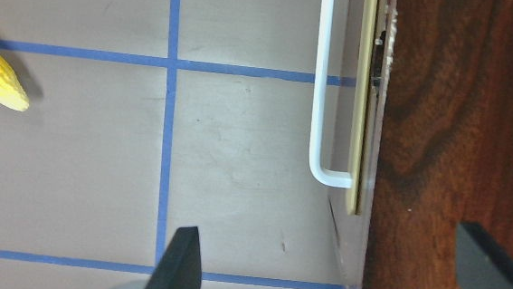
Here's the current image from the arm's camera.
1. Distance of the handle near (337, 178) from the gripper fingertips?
Looks like 130 millimeters.
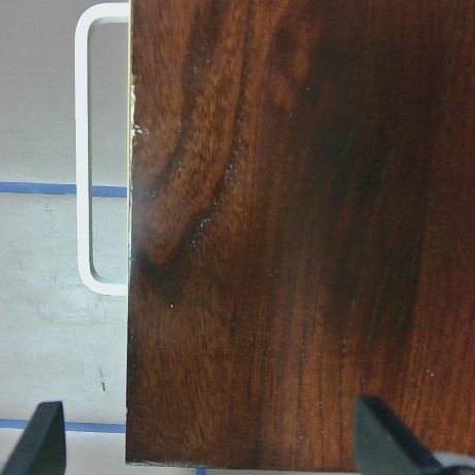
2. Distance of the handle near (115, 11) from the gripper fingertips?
Looks like 214 millimeters.
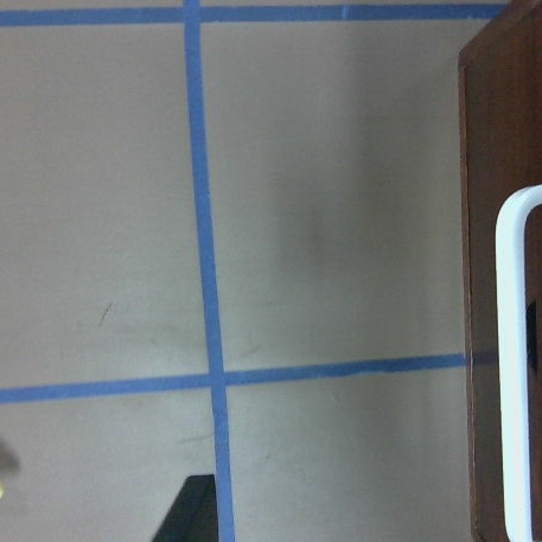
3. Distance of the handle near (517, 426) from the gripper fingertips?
Looks like 98 millimeters.
